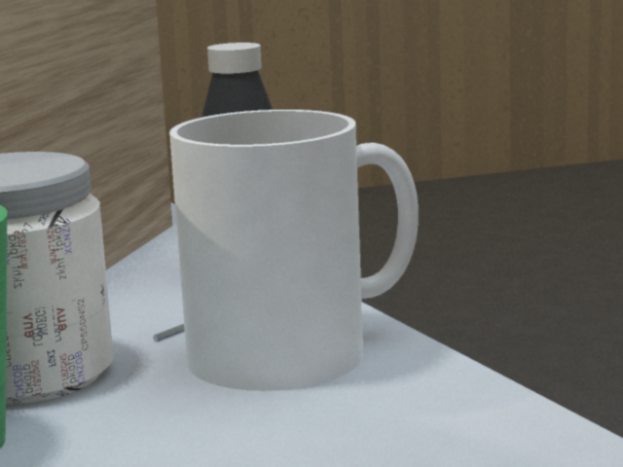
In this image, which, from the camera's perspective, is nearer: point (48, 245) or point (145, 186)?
point (48, 245)

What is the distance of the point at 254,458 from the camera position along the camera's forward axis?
0.514 metres

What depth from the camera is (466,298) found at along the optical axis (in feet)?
11.045

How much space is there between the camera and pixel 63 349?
574 mm

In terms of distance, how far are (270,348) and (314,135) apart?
113 millimetres

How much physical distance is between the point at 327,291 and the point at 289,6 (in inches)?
151.75

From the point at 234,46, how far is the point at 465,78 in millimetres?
3930

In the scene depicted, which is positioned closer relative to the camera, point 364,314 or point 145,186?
point 364,314

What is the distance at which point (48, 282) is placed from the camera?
563mm

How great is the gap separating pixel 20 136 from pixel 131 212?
142 mm

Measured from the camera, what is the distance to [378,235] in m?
3.974

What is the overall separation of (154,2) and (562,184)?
3814 millimetres

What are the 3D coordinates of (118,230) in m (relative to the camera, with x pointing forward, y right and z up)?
(0.785, -0.118, 0.002)

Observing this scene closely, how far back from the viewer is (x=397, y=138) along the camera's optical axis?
180.15 inches

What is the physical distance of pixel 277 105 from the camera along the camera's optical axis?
442.5 cm

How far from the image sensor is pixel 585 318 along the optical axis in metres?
3.178

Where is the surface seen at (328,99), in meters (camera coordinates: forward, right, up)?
(4.469, 0.059, 0.467)

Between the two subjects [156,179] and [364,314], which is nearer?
[364,314]

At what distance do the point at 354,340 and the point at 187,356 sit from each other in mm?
81

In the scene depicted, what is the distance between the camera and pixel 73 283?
0.572 m

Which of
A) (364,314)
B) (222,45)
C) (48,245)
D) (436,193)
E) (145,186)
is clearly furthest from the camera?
(436,193)

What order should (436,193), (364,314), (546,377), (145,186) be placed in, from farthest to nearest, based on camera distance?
(436,193)
(546,377)
(145,186)
(364,314)

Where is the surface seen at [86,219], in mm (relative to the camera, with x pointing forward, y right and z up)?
(575, -101, 6)
